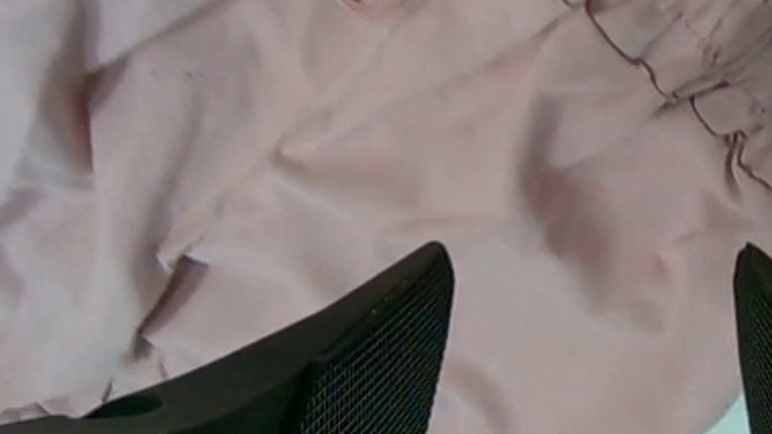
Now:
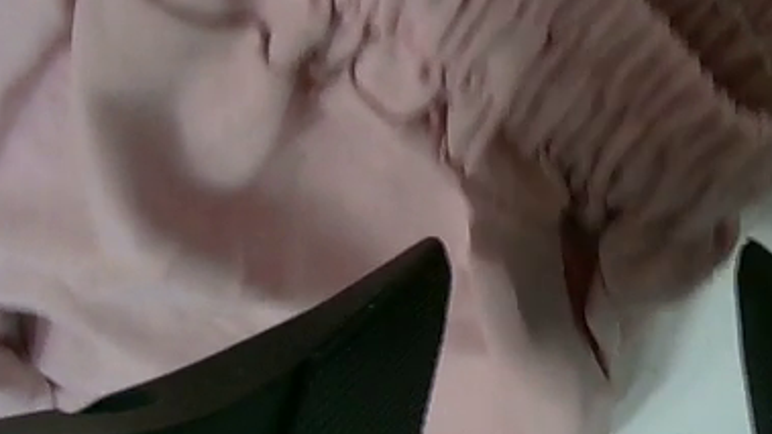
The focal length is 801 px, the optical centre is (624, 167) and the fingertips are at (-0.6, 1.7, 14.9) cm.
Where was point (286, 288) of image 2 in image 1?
[562, 248]
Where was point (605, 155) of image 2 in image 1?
out of view
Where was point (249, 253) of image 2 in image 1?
[555, 218]
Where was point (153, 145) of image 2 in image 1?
[542, 133]
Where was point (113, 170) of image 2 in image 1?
[514, 144]
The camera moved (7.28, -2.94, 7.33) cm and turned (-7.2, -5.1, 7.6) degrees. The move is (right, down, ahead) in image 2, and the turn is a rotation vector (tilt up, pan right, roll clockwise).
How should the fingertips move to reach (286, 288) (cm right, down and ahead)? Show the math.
Same point in image 1: (562, 248)
Lens distortion: small
Corrected for the turn = (562, 248) rotated by (7.2, 5.1, -7.6) degrees = (638, 150)
Parallax in x = 638 − 286 = 352 px
Pixels from centre = 638 − 624 = 14 px
Depth = (focal length × move right − pixels from centre × move ahead) / parallax = (801 × 7.28 − 14 × 7.33) / 352 = (5831.28 − 102.62) / 352 = 5728.66 / 352 = 16.3 cm
Right of the camera = (x − centre x) × depth / focal length = (286 − 624) × 16.3 / 801 = -6.9 cm
Down from the camera = (y − centre y) × depth / focal length = (288 − 167) × 16.3 / 801 = 2.5 cm
Offset = (right, down, depth) − fingertips = (-6.9, 2.5, 16.3) − (-0.6, 1.7, 14.9) = (-6.3, 0.8, 1.4) cm
Between the fingers? no
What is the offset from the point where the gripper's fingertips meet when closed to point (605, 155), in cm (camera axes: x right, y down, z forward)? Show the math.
Same point in image 1: out of view, so can't triangulate
Depth by eye ≈ 11.0 cm
Right of the camera = (x − centre x) × depth / focal length = (605 − 624) × 11.0 / 801 = -0.3 cm
Down from the camera = (y − centre y) × depth / focal length = (155 − 167) × 11.0 / 801 = -0.2 cm
Offset = (right, down, depth) − fingertips = (-0.3, -0.2, 11.0) − (-0.6, 1.7, 14.9) = (0.3, -1.9, -3.9) cm
Between the fingers? no
